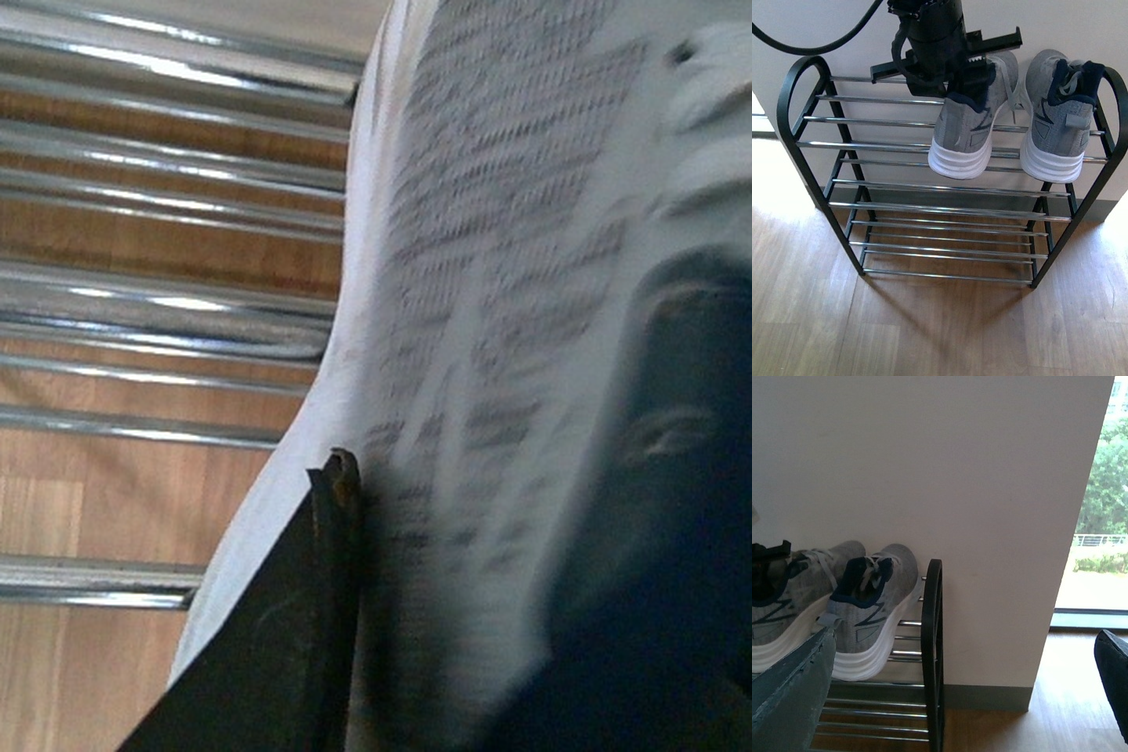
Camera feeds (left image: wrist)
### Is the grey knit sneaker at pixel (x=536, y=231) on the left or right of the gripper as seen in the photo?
Right.

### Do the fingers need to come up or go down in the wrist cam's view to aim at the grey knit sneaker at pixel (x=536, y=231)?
Up.

